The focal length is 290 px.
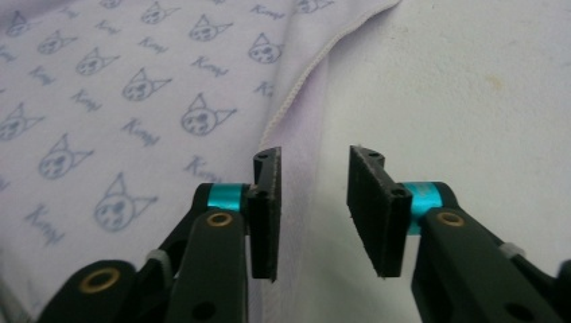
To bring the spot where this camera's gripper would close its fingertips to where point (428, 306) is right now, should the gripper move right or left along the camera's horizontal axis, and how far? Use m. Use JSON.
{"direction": "right", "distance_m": 0.024}

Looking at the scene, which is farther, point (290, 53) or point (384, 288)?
point (290, 53)

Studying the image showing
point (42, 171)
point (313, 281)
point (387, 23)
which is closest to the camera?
point (313, 281)

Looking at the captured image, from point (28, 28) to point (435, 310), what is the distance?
33.0cm

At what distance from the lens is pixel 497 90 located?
0.479 feet

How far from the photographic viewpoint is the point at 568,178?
0.12 metres

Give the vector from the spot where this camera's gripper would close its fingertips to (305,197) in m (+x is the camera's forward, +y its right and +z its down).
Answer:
(0.000, -0.001, 0.007)

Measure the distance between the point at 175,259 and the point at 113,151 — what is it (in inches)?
4.63

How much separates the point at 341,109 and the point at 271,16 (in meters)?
0.10

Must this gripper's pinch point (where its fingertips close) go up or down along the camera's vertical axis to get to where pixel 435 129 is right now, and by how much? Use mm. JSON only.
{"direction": "up", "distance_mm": 21}

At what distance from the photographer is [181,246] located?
0.07 m

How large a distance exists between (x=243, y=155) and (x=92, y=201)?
75mm

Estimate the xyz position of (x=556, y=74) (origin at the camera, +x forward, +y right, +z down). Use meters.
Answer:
(0.146, 0.136, -0.043)

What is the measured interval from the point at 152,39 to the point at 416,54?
17.6 centimetres

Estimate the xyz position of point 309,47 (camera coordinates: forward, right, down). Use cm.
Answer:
(17.1, 1.4, -6.6)

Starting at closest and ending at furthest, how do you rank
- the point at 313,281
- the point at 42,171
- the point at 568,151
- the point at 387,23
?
the point at 313,281
the point at 568,151
the point at 42,171
the point at 387,23

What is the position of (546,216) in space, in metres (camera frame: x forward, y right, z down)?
(0.112, 0.101, 0.021)

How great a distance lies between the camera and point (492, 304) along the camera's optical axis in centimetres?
4.6

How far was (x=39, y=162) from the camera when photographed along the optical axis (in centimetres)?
16.3

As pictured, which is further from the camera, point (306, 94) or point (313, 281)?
point (306, 94)

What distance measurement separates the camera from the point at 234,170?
0.13 metres

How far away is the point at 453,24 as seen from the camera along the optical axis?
0.18 metres

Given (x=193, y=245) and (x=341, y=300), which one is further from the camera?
(x=341, y=300)

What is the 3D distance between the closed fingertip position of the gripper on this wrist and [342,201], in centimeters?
1.8

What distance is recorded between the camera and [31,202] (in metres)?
0.14

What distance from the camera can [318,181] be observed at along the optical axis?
0.12m

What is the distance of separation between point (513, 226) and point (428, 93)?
0.07m
